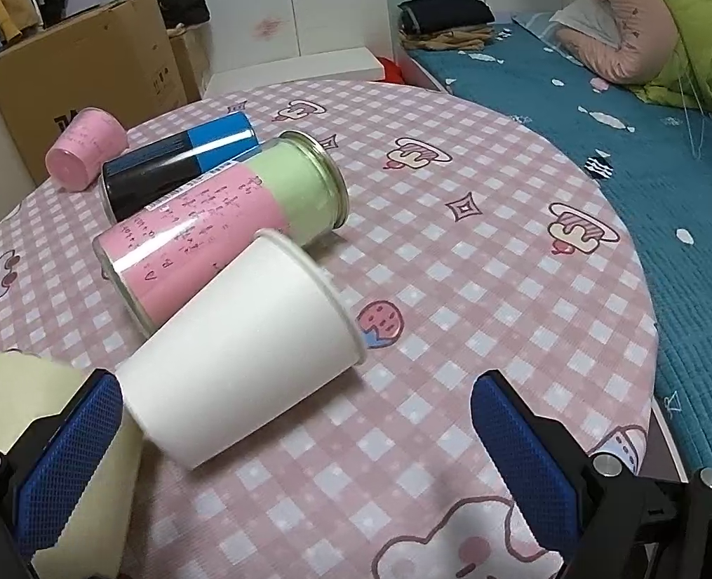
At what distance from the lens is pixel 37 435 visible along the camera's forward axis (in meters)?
0.07

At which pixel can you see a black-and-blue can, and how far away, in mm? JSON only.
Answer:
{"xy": [174, 167], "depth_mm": 247}

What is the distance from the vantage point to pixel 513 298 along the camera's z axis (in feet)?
0.73

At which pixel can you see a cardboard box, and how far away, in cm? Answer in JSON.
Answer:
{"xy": [98, 76], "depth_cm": 79.2}

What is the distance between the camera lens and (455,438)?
175 mm

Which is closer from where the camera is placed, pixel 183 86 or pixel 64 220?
pixel 64 220

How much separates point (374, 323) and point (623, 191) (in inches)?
29.31

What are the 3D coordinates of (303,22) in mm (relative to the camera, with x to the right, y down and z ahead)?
(-170, -1001, 1403)

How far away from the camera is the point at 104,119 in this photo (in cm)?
34.6

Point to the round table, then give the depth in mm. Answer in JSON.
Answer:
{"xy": [504, 328], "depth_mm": 210}

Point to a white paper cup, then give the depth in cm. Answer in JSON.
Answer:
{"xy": [244, 349], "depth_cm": 15.3}

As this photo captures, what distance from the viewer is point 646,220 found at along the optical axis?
65.6 centimetres

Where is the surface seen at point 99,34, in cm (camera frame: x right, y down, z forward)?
(-55.5, -56.6, 71.8)

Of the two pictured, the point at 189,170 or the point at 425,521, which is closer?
the point at 425,521

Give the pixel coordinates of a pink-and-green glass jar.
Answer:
(223,210)

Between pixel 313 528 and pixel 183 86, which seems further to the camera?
pixel 183 86

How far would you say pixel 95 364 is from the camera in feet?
0.69

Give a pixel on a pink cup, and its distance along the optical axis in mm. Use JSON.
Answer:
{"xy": [83, 146], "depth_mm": 326}

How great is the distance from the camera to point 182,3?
111.2 centimetres

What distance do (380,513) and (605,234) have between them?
8.45 inches

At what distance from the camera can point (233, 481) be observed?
167 mm

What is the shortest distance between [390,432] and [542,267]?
131mm

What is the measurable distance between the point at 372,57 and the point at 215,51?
604 millimetres
